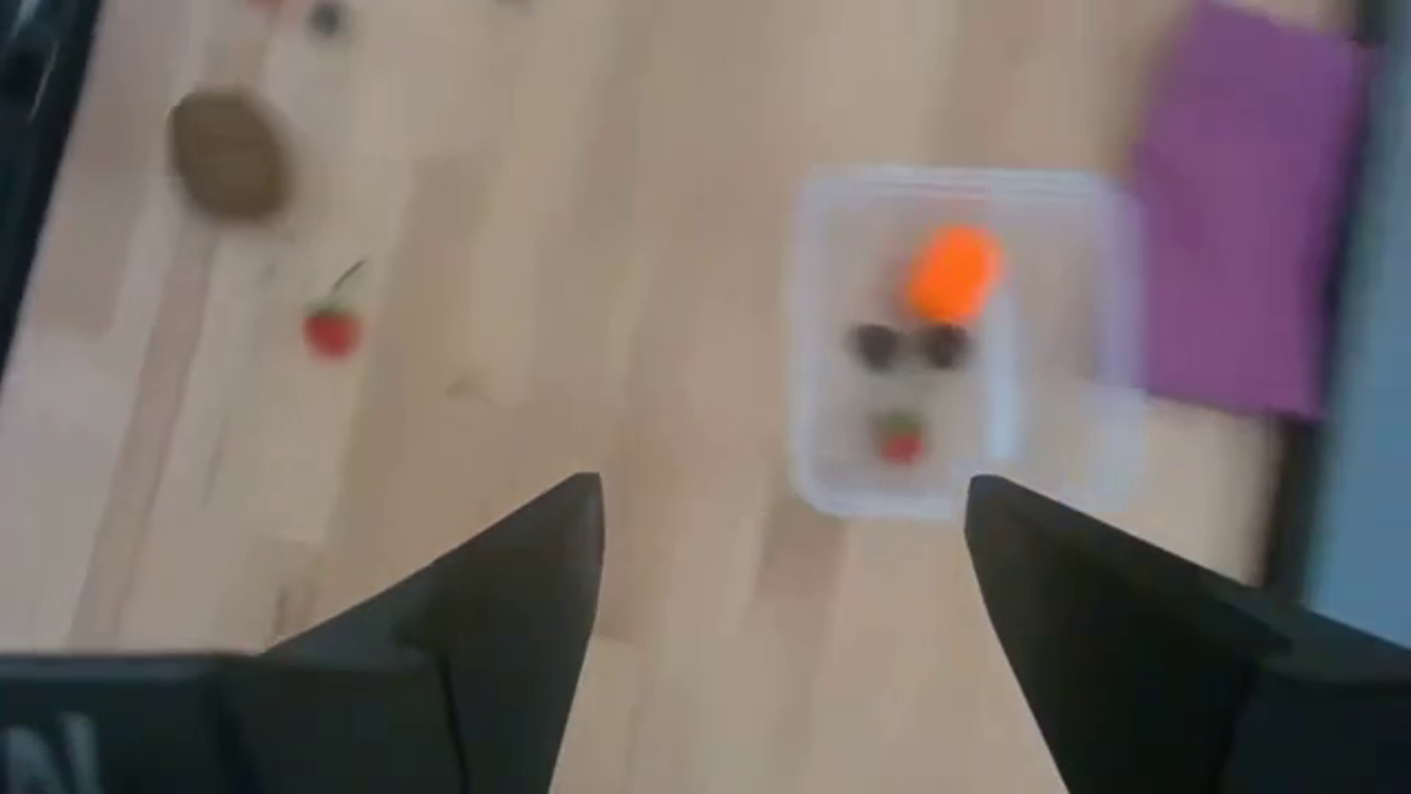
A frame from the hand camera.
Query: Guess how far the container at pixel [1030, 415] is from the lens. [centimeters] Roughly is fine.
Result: 41
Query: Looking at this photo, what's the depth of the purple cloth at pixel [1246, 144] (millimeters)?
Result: 419
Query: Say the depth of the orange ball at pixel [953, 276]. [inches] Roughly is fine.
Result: 15
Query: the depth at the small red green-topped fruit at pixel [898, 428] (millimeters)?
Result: 404
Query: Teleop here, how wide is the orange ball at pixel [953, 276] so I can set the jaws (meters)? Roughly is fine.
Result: 0.04
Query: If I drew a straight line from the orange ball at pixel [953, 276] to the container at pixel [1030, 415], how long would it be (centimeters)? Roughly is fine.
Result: 10
